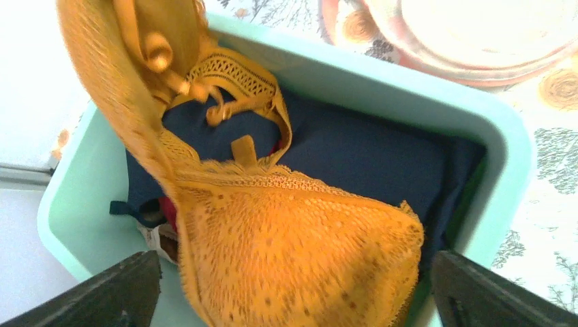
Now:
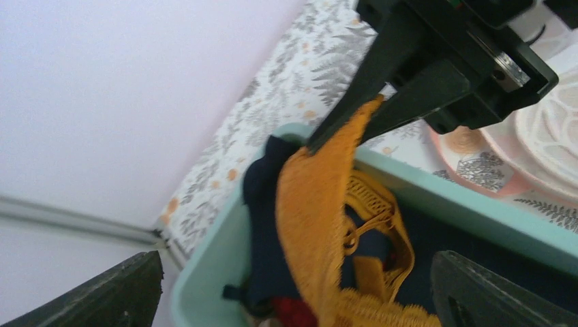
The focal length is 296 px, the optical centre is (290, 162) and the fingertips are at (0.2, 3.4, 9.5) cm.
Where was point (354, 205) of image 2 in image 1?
[229, 88]
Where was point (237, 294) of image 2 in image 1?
[125, 207]
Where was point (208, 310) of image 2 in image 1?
[92, 228]
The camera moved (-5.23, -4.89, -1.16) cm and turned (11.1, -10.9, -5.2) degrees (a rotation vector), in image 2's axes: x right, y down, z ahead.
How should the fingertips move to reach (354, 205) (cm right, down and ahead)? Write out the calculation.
Same point in image 1: (229, 88)
Lens distortion: small
Corrected for the turn = (229, 88) rotated by (-11.1, 10.9, 5.2) degrees = (291, 145)
Disparity in x = 291 - 354 = -63 px
Pixels from centre = 291 - 290 = 1 px
Depth = (focal length * move right - pixels from centre * move ahead) / disparity = (296 * (-5.23) - 1 * (-1.16)) / (-63) = (-1548.08 - (-1.16)) / (-63) = -1546.92 / (-63) = 24.6 cm
Right of the camera = (x - centre x) * depth / focal length = (354 - 290) * 24.6 / 296 = 5.3 cm
Down from the camera = (y - centre y) * depth / focal length = (205 - 162) * 24.6 / 296 = 3.6 cm
From the fingertips = (right, down, depth) - fingertips = (5.3, 3.6, 24.6) - (0.2, 3.4, 9.5) = (5.1, 0.2, 15.1) cm
Would closing now pinch that exact spot? no
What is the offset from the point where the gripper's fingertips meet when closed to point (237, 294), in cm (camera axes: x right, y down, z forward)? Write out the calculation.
Same point in image 1: (125, 207)
Lens distortion: small
Corrected for the turn = (125, 207) rotated by (-11.1, 10.9, 5.2) degrees = (182, 249)
Disparity in x = 182 - 237 = -55 px
Pixels from centre = 182 - 290 = -108 px
Depth = (focal length * move right - pixels from centre * move ahead) / disparity = (296 * (-5.23) - (-108) * (-1.16)) / (-55) = (-1548.08 - 125.28) / (-55) = -1673.36 / (-55) = 30.4 cm
Right of the camera = (x - centre x) * depth / focal length = (237 - 290) * 30.4 / 296 = -5.4 cm
Down from the camera = (y - centre y) * depth / focal length = (294 - 162) * 30.4 / 296 = 13.6 cm
From the fingertips = (right, down, depth) - fingertips = (-5.4, 13.6, 30.4) - (0.2, 3.4, 9.5) = (-5.6, 10.2, 20.9) cm
Would closing now pinch that exact spot? no
